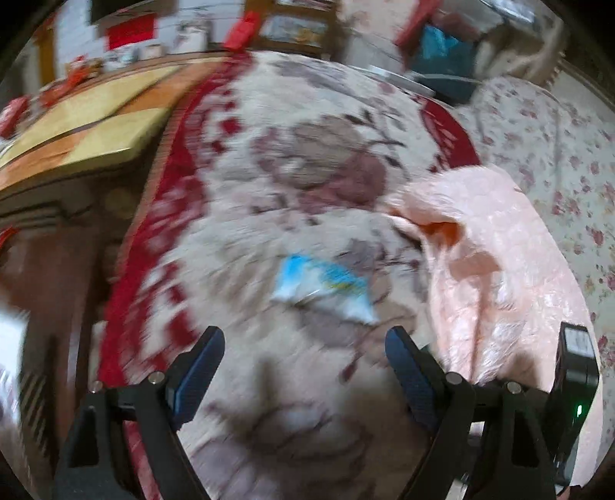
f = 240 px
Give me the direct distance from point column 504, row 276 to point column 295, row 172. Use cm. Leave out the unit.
24.8
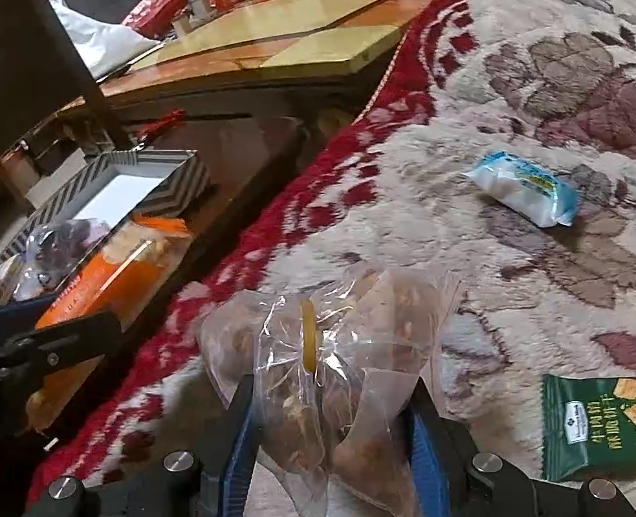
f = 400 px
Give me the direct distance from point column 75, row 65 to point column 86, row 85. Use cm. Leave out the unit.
4.0
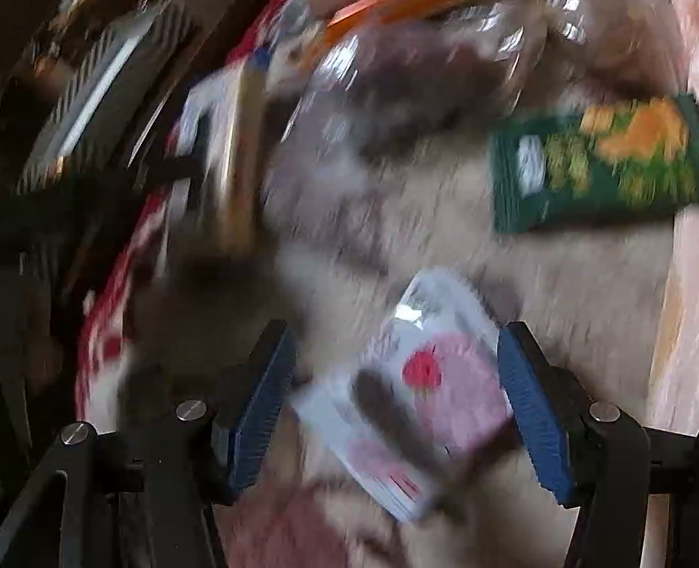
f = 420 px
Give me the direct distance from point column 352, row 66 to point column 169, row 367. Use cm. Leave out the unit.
18.2
